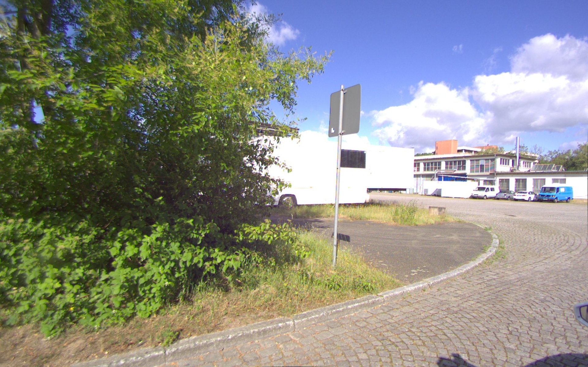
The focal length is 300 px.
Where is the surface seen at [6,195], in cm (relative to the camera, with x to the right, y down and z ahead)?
(-314, 11, 327)

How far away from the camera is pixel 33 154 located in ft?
10.8

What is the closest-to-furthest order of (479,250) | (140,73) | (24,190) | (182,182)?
(140,73) → (24,190) → (182,182) → (479,250)

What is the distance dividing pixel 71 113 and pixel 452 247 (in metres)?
7.57

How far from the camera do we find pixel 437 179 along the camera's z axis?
56.9 meters

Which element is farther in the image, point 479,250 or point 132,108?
point 479,250

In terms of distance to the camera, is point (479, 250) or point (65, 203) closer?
point (65, 203)

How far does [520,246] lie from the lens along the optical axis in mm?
8193

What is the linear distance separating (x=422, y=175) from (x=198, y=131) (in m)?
67.6

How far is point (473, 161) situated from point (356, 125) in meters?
59.4

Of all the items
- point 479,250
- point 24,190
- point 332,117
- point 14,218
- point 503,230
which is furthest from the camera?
point 503,230

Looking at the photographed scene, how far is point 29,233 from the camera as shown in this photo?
3.07 m

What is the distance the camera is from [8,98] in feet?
7.01

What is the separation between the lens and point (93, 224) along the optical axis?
12.1 ft

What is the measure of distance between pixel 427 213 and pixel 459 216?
2.12 meters

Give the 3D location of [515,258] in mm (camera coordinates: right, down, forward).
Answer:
(4877, 1551, 6706)

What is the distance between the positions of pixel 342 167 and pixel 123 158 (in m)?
13.6

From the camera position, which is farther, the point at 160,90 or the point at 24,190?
the point at 24,190

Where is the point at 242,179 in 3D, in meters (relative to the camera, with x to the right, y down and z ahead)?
(-0.88, -0.09, 4.89)

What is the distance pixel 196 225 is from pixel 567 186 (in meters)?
54.0

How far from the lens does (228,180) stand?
390 cm

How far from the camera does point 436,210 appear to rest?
621 inches

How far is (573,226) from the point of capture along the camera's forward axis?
13.2m
